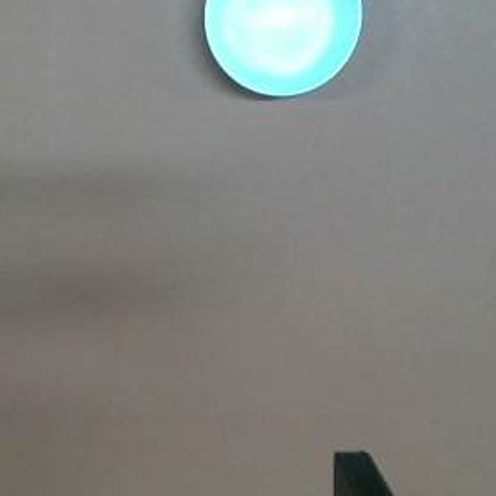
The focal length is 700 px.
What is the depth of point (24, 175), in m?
0.604
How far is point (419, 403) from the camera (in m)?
0.631
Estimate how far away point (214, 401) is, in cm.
64.0
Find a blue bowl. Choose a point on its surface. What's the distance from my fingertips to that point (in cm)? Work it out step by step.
Where the fingertips would meet: at (129, 464), depth: about 16.4 cm
Blue bowl: at (284, 0), depth: about 56.3 cm
Forward = object depth - fingertip depth = 56.3 - 16.4 = 39.9 cm
Right of the fingertips: about 10.0 cm
Down from the fingertips: about -23.0 cm
Straight-line distance = sqrt(forward^2 + right^2 + down^2) = sqrt(39.9^2 + 10.0^2 + (-23.0)^2) = 47.1 cm
